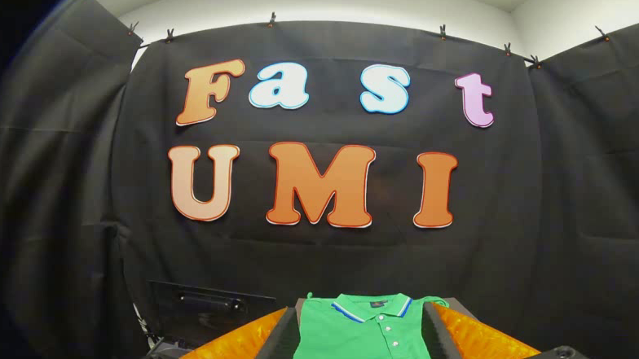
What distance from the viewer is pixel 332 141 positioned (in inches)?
37.28

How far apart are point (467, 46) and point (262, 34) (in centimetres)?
98.8

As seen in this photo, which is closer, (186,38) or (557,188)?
(557,188)

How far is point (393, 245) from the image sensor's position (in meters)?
0.915

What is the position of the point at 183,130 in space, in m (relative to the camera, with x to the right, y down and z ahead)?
(-0.569, -0.237, 0.965)

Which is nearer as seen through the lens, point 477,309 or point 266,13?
point 477,309

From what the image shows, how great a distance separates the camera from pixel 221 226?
93.3 centimetres

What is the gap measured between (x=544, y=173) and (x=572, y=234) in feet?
1.232

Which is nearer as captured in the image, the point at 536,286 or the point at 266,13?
the point at 536,286

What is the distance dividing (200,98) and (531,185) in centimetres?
153.3

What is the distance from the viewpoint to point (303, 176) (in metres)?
0.935

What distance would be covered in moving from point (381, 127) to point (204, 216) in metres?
0.774

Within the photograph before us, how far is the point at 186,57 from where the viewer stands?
99.4cm

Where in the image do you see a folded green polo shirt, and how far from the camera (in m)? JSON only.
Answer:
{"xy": [363, 344], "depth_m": 0.367}

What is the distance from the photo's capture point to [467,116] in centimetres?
95.8

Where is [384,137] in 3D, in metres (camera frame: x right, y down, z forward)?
(0.236, -0.183, 0.945)

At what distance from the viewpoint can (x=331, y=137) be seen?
37.33 inches

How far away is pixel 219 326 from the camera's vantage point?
22.99 inches

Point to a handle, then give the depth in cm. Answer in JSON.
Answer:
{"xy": [204, 307], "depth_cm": 57.6}
